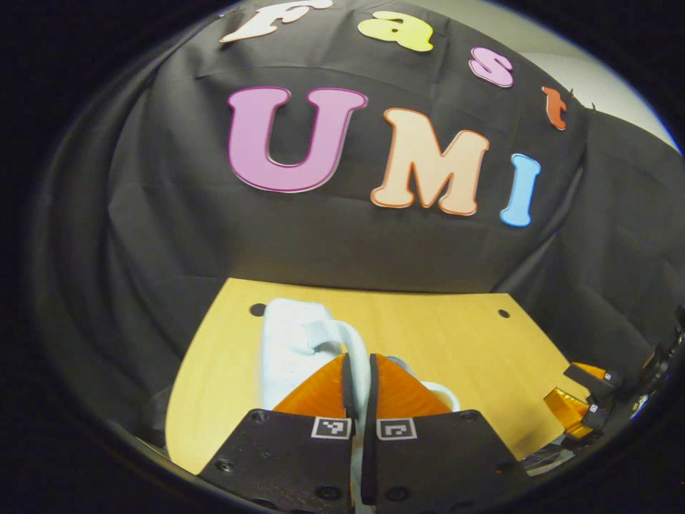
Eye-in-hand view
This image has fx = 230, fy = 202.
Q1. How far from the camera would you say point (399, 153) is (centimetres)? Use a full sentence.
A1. In camera coordinates, point (399, 153) has a depth of 48.6 cm.

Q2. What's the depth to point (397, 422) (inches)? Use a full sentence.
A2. Point (397, 422) has a depth from the camera of 2.4 in.

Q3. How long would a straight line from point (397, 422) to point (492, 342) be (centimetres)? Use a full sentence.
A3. Point (397, 422) and point (492, 342) are 67.8 cm apart.

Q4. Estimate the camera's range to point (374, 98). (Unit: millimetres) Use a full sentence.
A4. Looking through the camera, point (374, 98) is about 405 mm away.

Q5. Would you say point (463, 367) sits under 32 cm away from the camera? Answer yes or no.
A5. no

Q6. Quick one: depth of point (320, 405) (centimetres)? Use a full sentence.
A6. Measured from the camera, point (320, 405) is 7.9 cm away.

